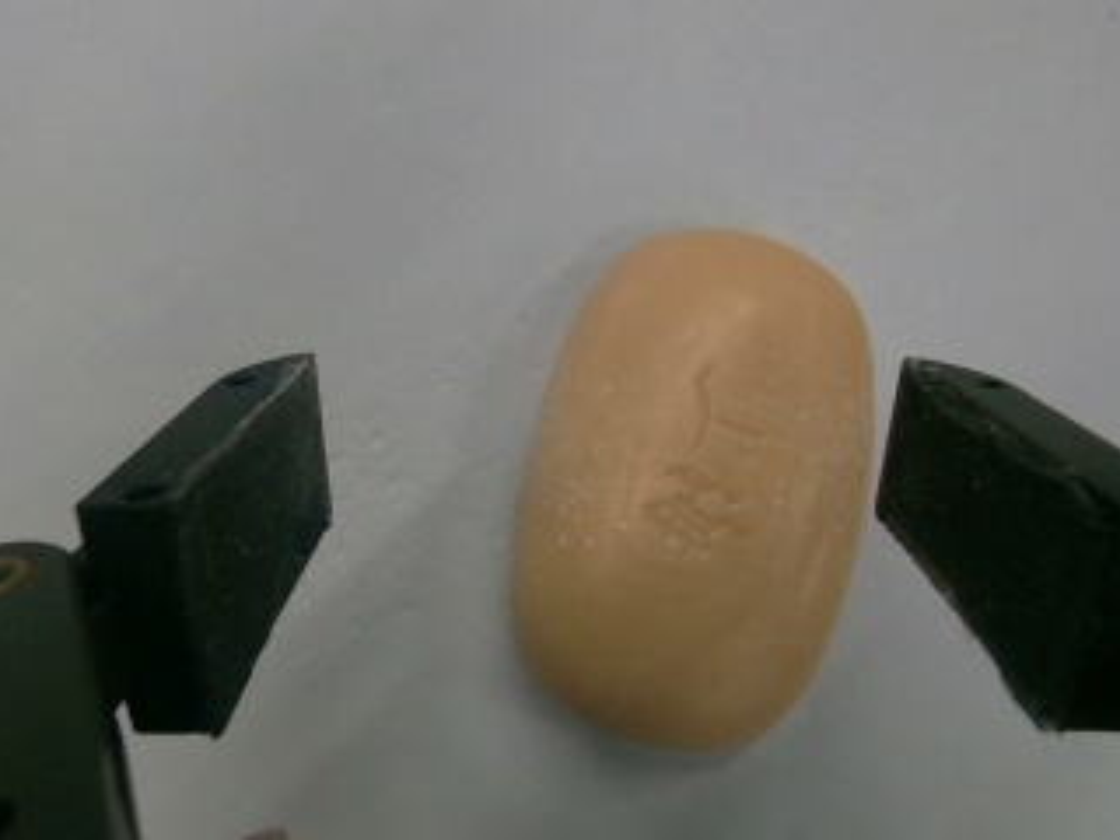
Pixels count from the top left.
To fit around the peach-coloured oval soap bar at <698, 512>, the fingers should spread 5.7 centimeters.
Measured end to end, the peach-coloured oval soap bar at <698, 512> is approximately 9.0 centimeters.
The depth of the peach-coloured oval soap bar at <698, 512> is 12.3 centimeters.
